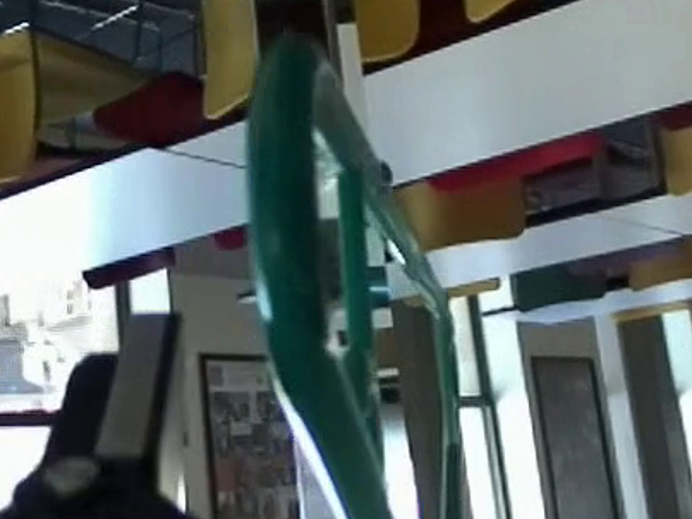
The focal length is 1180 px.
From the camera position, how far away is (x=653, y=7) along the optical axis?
1948 millimetres

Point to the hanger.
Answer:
[285,246]

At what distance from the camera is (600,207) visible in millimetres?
3639

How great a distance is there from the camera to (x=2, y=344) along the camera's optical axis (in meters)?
4.32

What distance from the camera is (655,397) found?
5722mm

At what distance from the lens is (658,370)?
5.74m

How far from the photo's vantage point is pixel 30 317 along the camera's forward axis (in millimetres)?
4425

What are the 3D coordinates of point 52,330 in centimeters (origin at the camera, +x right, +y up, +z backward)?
(-114.0, -27.6, -449.9)

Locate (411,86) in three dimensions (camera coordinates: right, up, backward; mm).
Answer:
(120, 324, -2198)

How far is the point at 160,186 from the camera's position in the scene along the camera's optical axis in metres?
2.70

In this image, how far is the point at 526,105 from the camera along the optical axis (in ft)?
7.73
